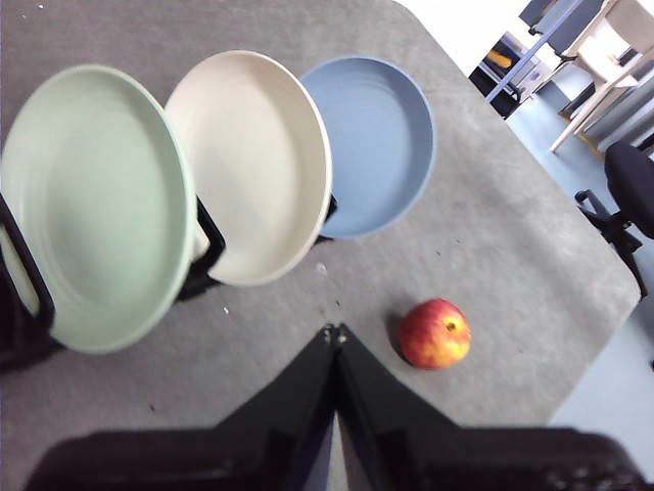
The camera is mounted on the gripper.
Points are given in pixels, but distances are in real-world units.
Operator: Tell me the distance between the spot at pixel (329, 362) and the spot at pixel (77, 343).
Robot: about 0.296 metres
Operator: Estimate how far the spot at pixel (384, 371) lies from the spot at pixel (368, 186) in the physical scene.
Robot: about 0.420 metres
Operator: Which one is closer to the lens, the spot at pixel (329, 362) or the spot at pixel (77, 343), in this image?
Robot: the spot at pixel (329, 362)
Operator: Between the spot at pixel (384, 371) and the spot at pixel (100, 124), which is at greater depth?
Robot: the spot at pixel (100, 124)
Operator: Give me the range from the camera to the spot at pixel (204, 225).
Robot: about 0.401 metres
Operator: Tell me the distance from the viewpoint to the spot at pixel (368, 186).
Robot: about 0.509 metres
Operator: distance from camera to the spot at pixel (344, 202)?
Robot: about 0.513 metres
